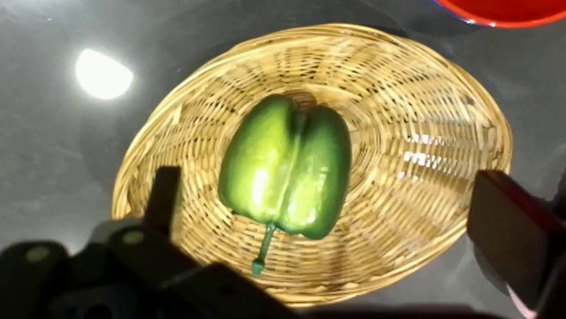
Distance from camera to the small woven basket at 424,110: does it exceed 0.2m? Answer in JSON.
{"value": true}
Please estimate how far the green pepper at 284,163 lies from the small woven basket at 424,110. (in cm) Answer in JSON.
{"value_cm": 10.8}
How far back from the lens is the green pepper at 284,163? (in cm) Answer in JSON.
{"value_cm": 31.3}
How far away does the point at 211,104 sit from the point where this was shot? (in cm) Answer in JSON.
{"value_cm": 35.5}
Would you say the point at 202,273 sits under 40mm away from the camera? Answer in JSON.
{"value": false}
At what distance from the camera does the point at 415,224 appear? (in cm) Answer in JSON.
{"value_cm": 36.8}
